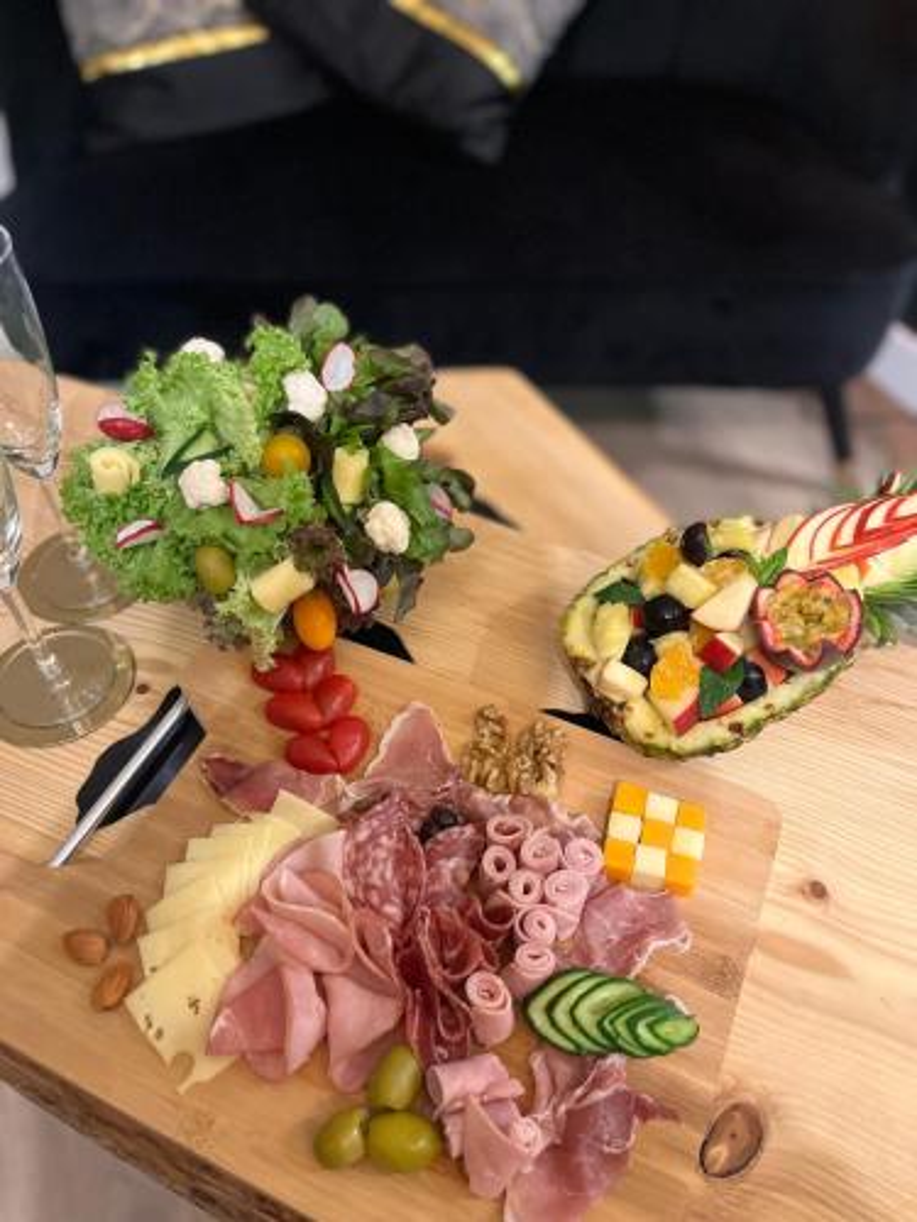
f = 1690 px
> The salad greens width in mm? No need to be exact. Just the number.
209
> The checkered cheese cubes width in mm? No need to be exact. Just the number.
58
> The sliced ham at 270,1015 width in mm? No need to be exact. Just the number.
63
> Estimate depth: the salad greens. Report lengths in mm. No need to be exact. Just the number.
889
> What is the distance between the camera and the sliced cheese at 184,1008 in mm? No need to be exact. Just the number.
794
